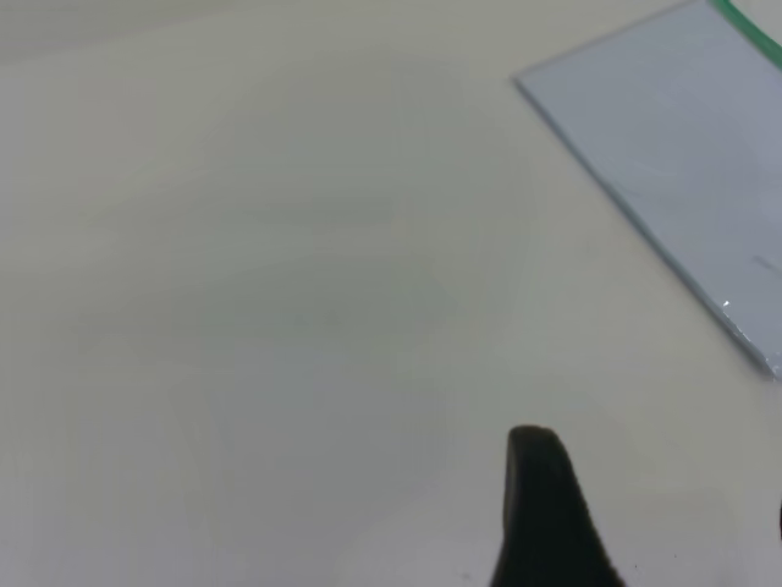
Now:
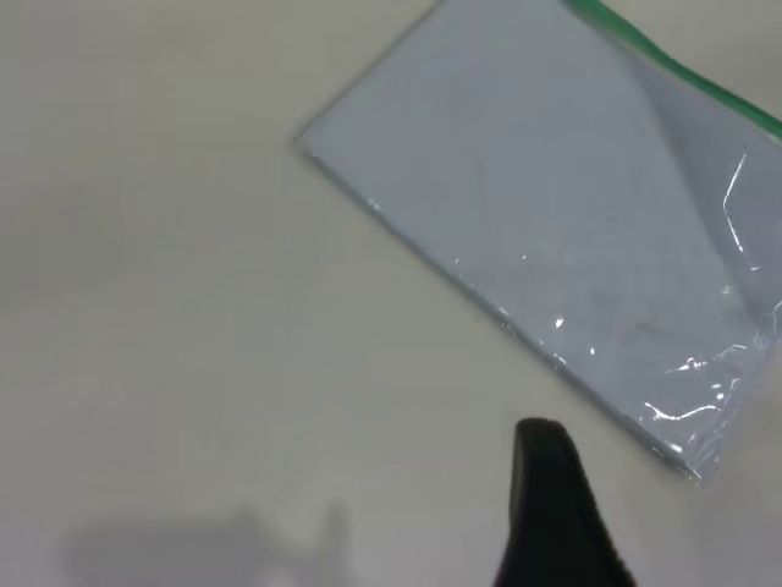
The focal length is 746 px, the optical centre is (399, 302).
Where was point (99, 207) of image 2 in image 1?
[382, 70]
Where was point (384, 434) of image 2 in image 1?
[527, 260]
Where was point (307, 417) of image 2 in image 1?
[476, 231]
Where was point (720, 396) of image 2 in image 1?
out of view
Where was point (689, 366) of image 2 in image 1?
out of view
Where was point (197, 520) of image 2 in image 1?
[383, 264]
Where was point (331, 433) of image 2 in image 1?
[490, 246]
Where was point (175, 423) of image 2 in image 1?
[387, 205]
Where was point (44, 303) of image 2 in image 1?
[331, 114]
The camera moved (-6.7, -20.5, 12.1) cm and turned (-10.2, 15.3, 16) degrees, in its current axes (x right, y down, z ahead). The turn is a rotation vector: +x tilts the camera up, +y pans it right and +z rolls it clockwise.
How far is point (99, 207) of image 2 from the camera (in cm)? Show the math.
In image 1: (382, 70)
Lens distortion: small
Corrected for the turn = (382, 70) rotated by (10.2, -15.3, -16) degrees = (75, -57)
Disparity in y = -57 - 207 = -264 px
Pixels from centre = -57 - 302 = -359 px
Depth = (focal length * move down - pixels from centre * move ahead) / disparity = (746 * (-20.5) - (-359) * 12.1) / (-264) = (-15293 - (-4343.9)) / (-264) = -10949.1 / (-264) = 41.5 cm
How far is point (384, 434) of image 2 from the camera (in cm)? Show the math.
In image 1: (527, 260)
Lens distortion: small
Corrected for the turn = (527, 260) rotated by (10.2, -15.3, -16) degrees = (293, 119)
Disparity in y = 119 - 434 = -315 px
Pixels from centre = 119 - 302 = -183 px
Depth = (focal length * move down - pixels from centre * move ahead) / disparity = (746 * (-20.5) - (-183) * 12.1) / (-315) = (-15293 - (-2214.3)) / (-315) = -13078.7 / (-315) = 41.5 cm
